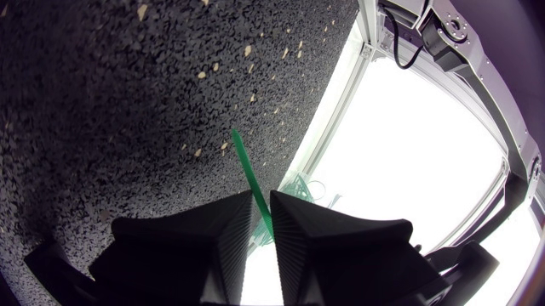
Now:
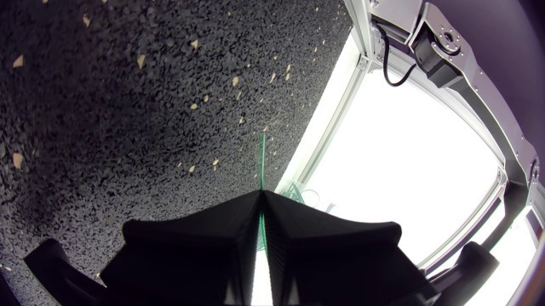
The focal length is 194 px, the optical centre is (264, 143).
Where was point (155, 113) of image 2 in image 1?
[156, 79]
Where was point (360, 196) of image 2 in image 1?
[366, 187]
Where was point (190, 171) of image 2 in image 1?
[196, 155]
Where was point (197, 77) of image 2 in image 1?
[206, 40]
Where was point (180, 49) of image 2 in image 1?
[189, 4]
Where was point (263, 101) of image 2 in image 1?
[275, 78]
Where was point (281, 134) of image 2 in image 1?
[291, 119]
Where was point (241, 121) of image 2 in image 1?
[252, 98]
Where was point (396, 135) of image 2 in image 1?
[401, 124]
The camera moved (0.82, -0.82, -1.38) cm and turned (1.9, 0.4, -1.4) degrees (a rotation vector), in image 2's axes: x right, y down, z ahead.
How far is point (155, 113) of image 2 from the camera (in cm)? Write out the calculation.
Same point in image 1: (156, 79)
Lens distortion: too large to triangulate
Depth by eye ≈ 6.8 cm
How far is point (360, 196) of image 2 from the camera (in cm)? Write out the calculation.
Same point in image 1: (366, 187)
Lens distortion: too large to triangulate
Depth by eye ≈ 66.0 cm
